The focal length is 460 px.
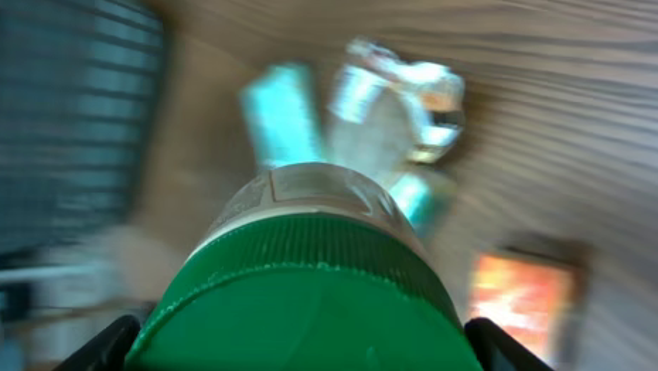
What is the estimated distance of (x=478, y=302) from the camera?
294mm

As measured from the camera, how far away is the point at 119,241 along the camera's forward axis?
2.500ft

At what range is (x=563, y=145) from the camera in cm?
28.5

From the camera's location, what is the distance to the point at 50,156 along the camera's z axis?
0.574m

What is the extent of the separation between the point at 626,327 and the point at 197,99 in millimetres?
513

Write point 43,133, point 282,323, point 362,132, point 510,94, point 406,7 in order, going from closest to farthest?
point 282,323, point 510,94, point 362,132, point 406,7, point 43,133

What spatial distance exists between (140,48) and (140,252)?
310 millimetres

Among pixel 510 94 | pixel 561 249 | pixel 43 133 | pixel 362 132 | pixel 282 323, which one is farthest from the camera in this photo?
pixel 43 133

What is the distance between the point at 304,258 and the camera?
0.071m

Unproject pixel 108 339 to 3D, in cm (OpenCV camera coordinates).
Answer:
(-3.9, 2.7, 8.1)

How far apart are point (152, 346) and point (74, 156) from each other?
610 mm

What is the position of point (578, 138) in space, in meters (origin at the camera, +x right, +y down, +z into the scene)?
(0.151, -0.029, 0.280)

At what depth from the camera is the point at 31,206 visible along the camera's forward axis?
1.978ft

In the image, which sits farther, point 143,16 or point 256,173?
point 143,16

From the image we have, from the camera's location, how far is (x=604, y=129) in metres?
0.270

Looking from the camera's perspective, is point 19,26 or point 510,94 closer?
point 510,94

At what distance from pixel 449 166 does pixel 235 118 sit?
28.4cm

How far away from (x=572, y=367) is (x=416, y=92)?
0.639 feet

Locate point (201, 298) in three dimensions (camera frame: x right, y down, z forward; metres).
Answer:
(-0.019, 0.017, 0.070)

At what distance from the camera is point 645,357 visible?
255 millimetres

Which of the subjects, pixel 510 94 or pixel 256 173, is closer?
pixel 510 94

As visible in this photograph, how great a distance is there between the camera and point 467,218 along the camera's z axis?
330 millimetres

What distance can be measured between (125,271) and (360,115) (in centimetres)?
57.0
